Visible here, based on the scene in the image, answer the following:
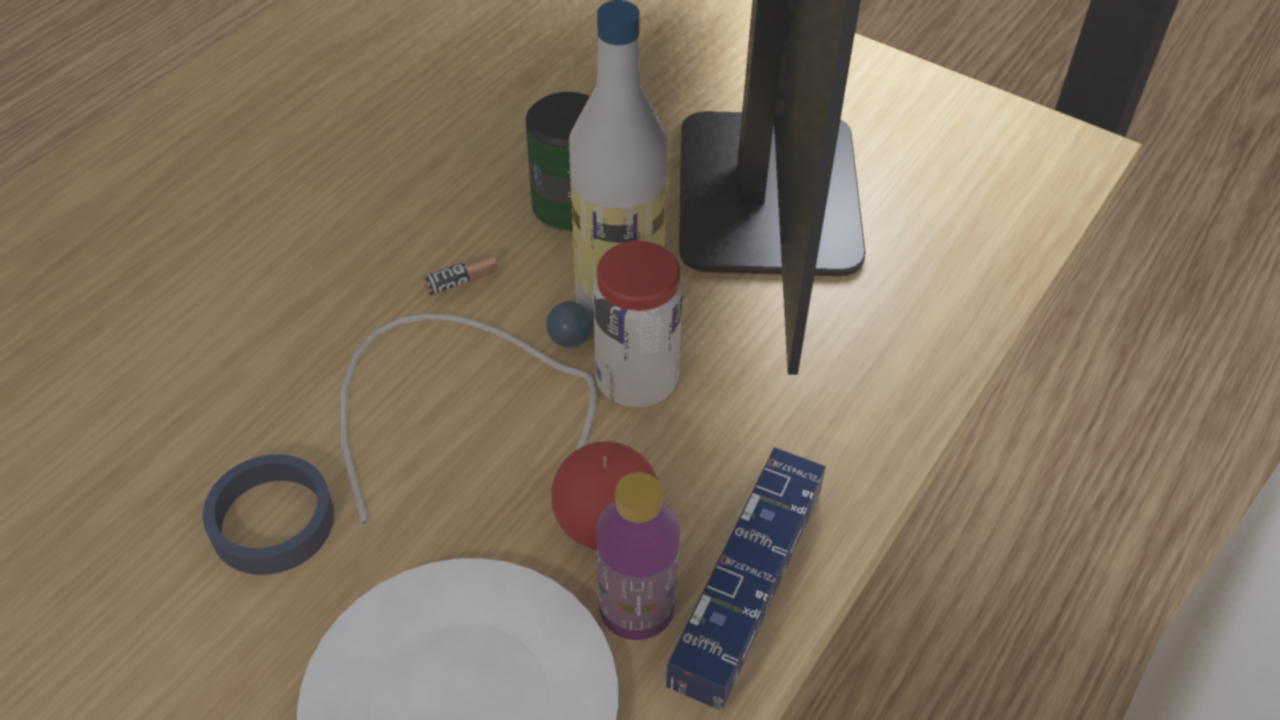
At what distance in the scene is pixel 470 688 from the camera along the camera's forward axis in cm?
87.6

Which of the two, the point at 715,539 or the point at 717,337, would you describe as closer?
the point at 715,539

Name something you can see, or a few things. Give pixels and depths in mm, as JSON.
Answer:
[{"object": "battery", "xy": [460, 273], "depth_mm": 1115}]

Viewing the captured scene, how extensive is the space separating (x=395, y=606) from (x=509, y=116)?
566 millimetres

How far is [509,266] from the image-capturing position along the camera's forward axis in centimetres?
114.4

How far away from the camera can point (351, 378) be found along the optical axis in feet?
3.459

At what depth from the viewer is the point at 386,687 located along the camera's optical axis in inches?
34.47

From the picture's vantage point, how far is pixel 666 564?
2.755ft

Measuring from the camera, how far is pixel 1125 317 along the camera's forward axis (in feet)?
7.023

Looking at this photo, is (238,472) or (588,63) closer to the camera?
(238,472)

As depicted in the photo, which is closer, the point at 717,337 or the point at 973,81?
the point at 717,337

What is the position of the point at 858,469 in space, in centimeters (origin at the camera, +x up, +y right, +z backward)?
(-8.7, 17.3, -100.3)

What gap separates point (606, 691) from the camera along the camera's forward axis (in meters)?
0.862

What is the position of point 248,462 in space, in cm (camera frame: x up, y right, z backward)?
(-7.9, -30.1, -97.2)

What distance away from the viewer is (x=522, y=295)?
3.677ft

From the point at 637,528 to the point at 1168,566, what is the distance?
1283 millimetres

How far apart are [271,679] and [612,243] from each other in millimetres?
413

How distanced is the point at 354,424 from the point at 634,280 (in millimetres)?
265
